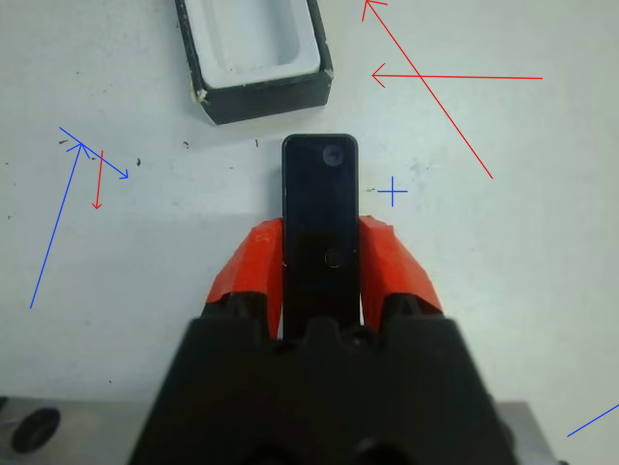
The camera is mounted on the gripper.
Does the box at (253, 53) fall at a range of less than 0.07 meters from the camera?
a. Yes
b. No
b.
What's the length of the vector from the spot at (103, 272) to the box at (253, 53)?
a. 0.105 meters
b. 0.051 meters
a.
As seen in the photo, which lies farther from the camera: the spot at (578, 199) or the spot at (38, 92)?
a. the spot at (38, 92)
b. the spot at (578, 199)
b.
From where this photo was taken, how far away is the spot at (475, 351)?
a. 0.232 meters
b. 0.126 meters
b.
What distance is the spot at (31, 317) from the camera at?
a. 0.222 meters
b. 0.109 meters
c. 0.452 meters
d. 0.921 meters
b.
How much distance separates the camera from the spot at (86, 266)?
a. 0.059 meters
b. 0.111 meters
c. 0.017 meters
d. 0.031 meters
b.
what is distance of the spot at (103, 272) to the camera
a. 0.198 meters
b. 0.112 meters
b.
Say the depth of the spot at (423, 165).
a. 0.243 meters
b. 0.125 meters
b.
